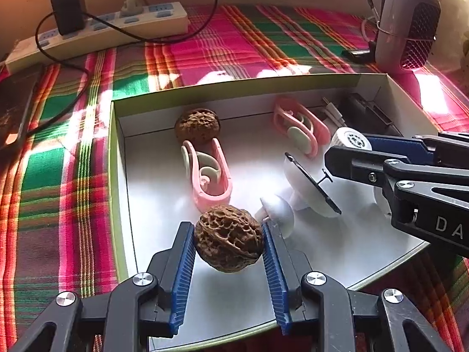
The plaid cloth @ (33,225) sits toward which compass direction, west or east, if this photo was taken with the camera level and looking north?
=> west
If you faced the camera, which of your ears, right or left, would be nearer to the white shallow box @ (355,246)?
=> left
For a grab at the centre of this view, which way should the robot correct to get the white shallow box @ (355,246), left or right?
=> right
